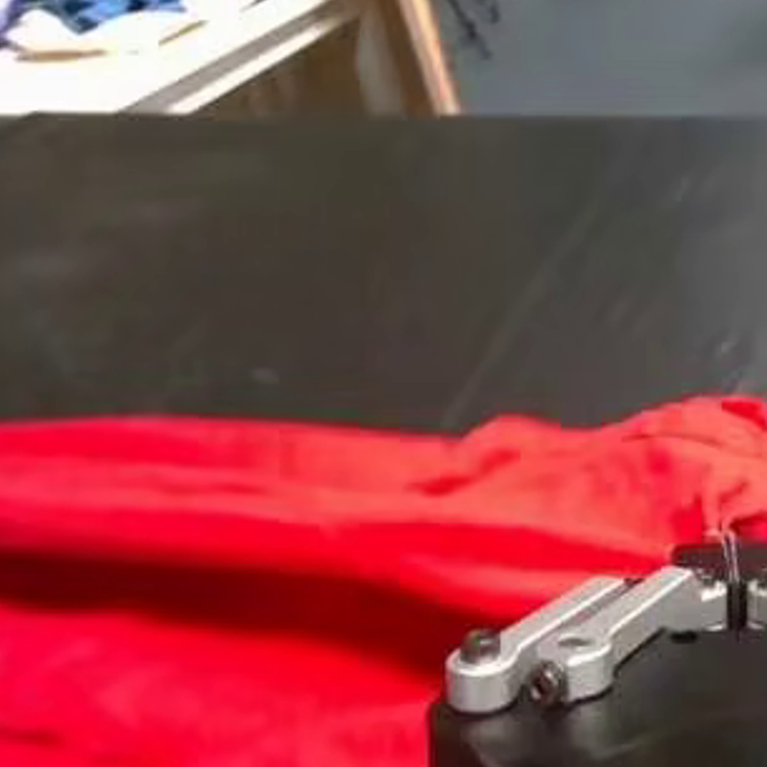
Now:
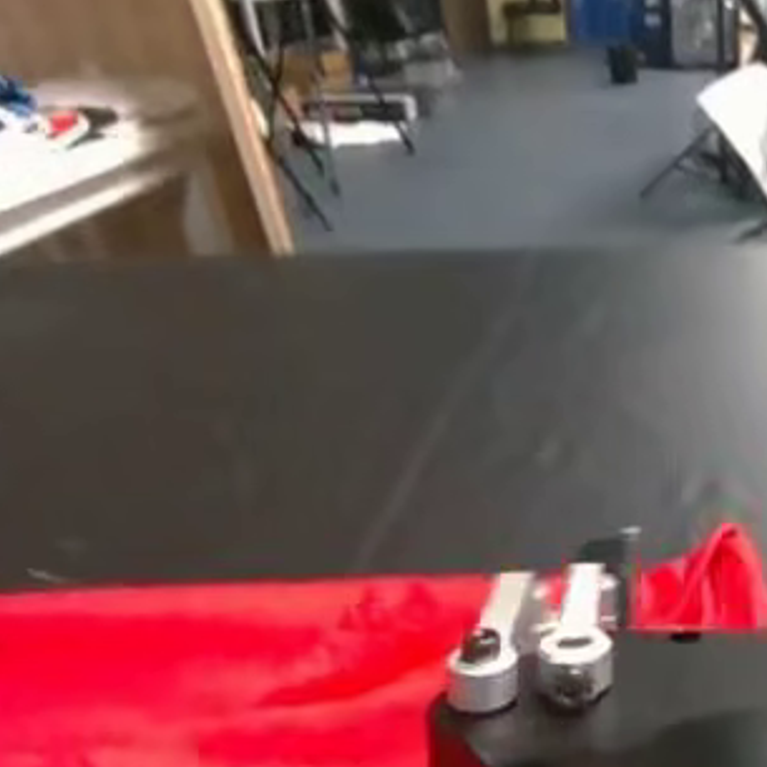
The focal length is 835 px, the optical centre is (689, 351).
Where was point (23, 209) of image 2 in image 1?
[228, 60]
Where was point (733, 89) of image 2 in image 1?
out of view
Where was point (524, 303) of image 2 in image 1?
[626, 174]
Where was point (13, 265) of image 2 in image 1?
[218, 117]
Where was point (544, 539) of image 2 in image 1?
[610, 383]
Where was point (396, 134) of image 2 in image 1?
out of view
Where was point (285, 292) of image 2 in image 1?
[430, 156]
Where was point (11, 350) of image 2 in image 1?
[229, 199]
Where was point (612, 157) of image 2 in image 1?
out of view
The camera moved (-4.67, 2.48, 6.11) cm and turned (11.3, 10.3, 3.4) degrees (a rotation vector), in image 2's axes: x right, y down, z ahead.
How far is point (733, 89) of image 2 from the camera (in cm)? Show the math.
Match in image 1: out of view, so can't triangulate
Depth by eye ≈ 307.0 cm
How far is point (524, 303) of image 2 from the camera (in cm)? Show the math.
Match in image 1: (626, 174)
Lens distortion: small
Without the rotation = (626, 174) rotated by (-11.3, -10.3, -3.4) degrees = (468, 347)
Disparity in x = 468 − 524 = -56 px
Pixels from centre = 468 − 689 = -221 px
Depth = (focal length × move right − pixels from centre × move ahead) ÷ disparity = (835 × (-4.67) − (-221) × 6.11) ÷ (-56) = (-3899.45 − (-1350.31)) ÷ (-56) = -2549.14 ÷ (-56) = 45.5 cm
